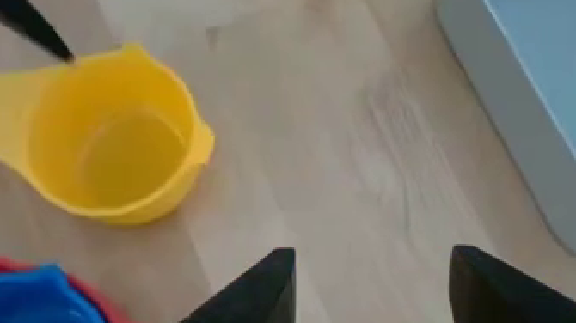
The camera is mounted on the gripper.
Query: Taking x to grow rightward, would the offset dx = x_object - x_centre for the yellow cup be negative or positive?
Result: negative
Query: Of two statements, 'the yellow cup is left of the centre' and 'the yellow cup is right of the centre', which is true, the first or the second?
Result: the first
